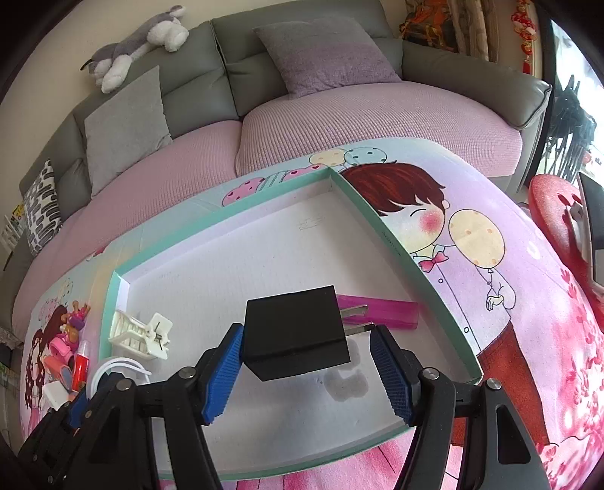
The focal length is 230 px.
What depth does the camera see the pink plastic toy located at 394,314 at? The distance from the camera to the pink plastic toy located at 394,314 is 5.7 inches.
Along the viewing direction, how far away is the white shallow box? By my estimate, the white shallow box is 8.5 inches from the camera.
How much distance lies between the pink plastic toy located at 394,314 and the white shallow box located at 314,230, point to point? The real-world distance between the pink plastic toy located at 394,314 and the white shallow box located at 314,230 is approximately 4.3 inches.
